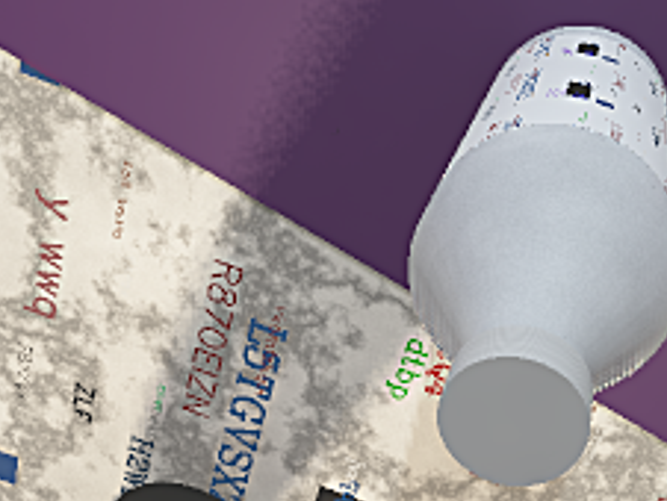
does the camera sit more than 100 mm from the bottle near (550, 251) Yes
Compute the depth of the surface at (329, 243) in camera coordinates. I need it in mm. Roughly 430 mm.
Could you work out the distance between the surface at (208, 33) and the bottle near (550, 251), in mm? The distance is about 235 mm.
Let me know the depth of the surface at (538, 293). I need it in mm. 204 mm, roughly.
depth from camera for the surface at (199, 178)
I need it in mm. The depth is 436 mm.
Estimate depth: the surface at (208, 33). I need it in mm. The camera is 408 mm from the surface at (208, 33).
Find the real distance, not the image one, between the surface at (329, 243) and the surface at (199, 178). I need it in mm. Around 62 mm, point to point.
